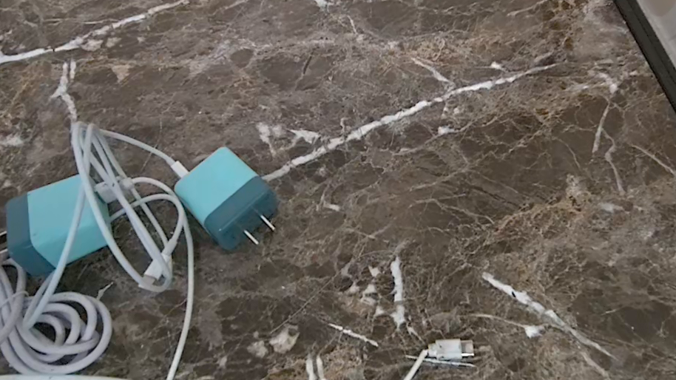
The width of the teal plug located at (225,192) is 5 centimetres.
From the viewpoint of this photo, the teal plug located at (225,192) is 29 centimetres away.
